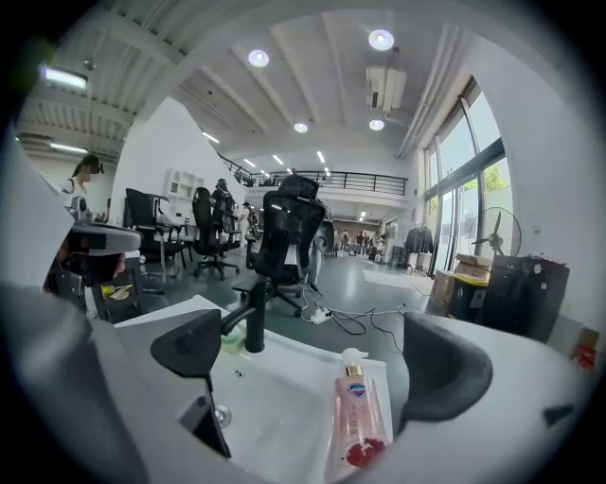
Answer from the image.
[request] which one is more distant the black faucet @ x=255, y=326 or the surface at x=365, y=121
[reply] It's the surface at x=365, y=121.
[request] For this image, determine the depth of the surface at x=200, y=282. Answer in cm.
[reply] 158.5 cm, roughly.
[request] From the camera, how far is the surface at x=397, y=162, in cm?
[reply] Its depth is about 564.9 cm.
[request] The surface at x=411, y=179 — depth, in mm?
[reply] I'd say 5058 mm.
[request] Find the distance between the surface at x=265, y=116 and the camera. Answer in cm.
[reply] 544.1 cm from the camera.
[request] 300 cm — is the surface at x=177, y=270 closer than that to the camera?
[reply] Yes.
